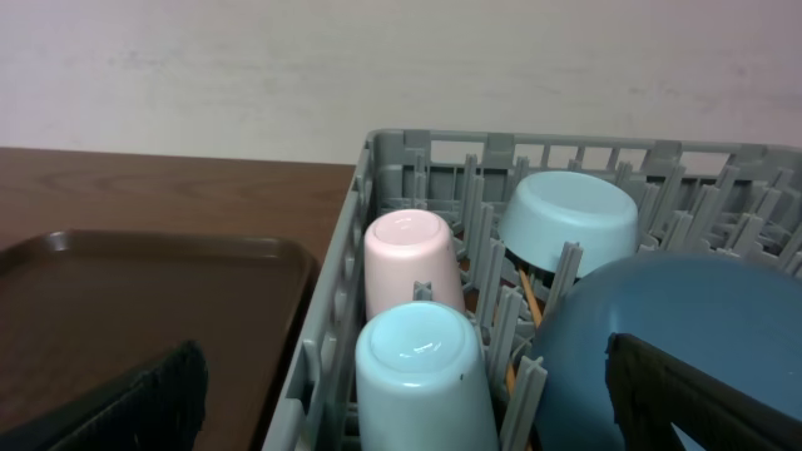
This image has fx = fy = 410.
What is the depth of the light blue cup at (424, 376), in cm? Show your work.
Physical size ~ 5.7 cm
Edge pixels: (357, 376), (485, 376)
Size in the image = 485 - 357 = 128 px
Depth = focal length * physical size / size in the image = 410 * 5.7 / 128 = 18.3 cm
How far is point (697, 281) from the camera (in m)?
0.202
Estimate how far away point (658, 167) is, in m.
0.439
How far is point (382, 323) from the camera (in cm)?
19.5
